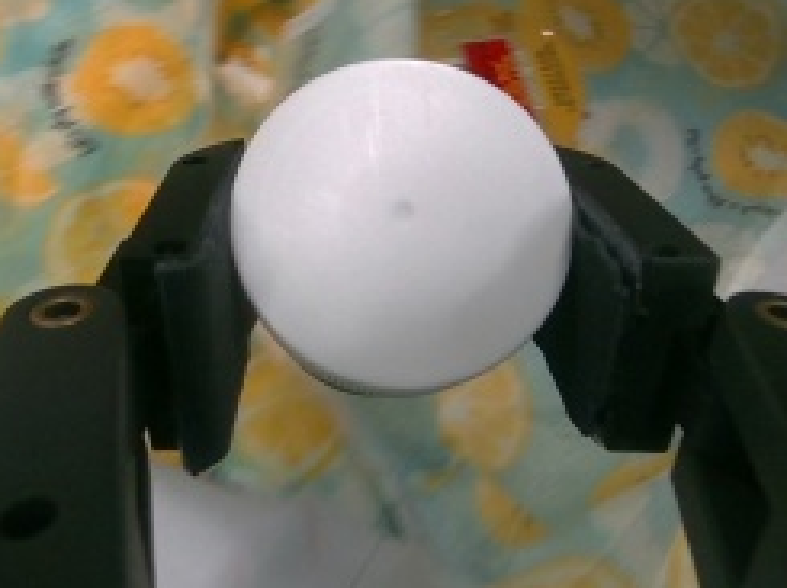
What depth does the camera see the white ball at, in m? Reply in plain English.

Somewhere near 0.092 meters.

will need to grip the white ball, how wide is it
In m, please. Reply in plain English.

About 0.045 meters, judging by the image.

